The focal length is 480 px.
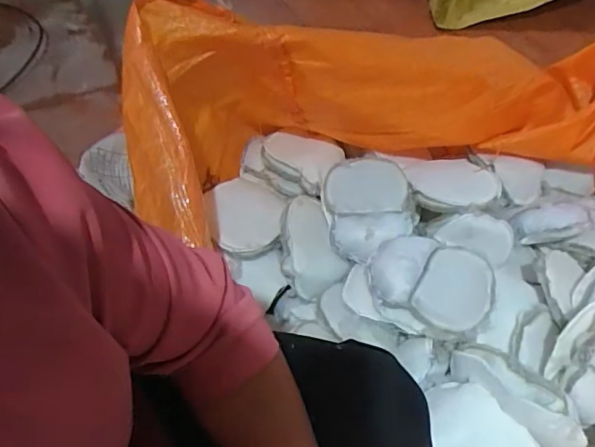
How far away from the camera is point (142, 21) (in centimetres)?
65.5

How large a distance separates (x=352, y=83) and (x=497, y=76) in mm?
278

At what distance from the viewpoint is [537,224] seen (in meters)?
0.830

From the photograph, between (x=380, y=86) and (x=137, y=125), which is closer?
(x=137, y=125)

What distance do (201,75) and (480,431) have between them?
0.639 meters

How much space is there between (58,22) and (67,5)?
2.66 inches

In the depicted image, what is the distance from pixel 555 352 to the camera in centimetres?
64.6

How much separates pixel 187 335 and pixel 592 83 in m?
1.038

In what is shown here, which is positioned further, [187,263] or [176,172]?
[176,172]

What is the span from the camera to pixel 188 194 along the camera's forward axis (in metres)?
0.674

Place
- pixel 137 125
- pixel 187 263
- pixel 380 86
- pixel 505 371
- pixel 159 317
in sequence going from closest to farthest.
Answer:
1. pixel 159 317
2. pixel 187 263
3. pixel 505 371
4. pixel 137 125
5. pixel 380 86

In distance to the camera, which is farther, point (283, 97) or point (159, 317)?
point (283, 97)

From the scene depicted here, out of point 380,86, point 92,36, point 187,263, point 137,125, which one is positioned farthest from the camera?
point 92,36

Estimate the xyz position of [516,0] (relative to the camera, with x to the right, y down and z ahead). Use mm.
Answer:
(686, -697, 1500)

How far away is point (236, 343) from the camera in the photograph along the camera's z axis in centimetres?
38.4

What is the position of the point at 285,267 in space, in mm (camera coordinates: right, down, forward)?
(-19, 71, 778)

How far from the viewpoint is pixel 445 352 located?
0.684 m

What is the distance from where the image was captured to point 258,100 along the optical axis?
0.837 meters

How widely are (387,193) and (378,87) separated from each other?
17.3 centimetres

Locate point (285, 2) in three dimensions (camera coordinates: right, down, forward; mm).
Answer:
(-40, -750, 1629)

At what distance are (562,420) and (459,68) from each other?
1.811 feet

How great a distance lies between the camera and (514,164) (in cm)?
93.0

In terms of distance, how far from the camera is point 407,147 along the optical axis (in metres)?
0.896
